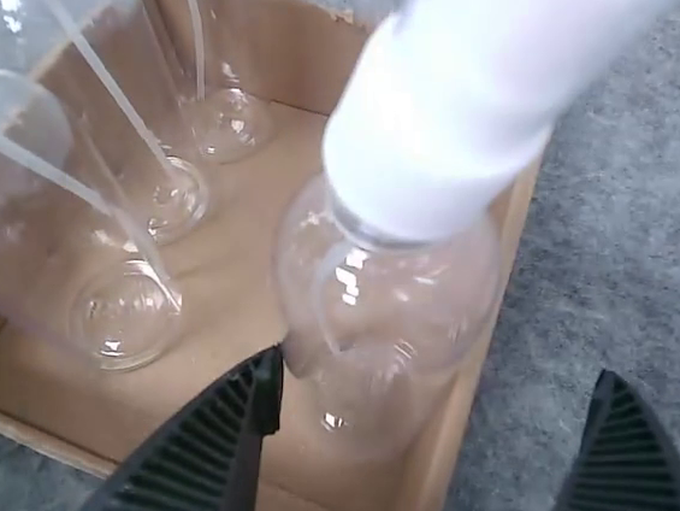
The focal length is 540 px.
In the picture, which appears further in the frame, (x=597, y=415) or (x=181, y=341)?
(x=181, y=341)

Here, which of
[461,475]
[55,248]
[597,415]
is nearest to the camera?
[597,415]

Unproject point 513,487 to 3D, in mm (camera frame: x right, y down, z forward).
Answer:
(53, 70, 163)

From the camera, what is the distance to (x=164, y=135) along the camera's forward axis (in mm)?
231

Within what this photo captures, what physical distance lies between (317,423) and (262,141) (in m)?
0.120

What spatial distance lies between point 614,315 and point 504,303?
3.8 cm

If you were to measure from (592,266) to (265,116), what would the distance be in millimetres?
146

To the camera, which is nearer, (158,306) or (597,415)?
(597,415)

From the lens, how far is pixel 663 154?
0.226 meters

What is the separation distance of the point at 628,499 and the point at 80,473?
0.153 meters

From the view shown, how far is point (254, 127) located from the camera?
23.5cm

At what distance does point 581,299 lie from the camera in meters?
0.194

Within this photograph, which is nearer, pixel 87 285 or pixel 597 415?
pixel 597 415

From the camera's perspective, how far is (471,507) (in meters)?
0.161

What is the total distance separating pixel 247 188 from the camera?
0.220m

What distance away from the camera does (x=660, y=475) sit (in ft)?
0.264

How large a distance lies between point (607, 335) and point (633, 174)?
0.075m

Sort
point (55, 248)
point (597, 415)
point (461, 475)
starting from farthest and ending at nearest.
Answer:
point (55, 248) > point (461, 475) > point (597, 415)

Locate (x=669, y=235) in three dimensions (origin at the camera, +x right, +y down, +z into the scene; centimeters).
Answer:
(12.6, -0.8, 20.6)

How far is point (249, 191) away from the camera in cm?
22.0

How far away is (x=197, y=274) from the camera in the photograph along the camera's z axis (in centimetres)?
20.2

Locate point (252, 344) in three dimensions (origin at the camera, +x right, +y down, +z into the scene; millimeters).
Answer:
(-31, 31, 189)

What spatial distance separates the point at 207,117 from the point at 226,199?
1.70 inches
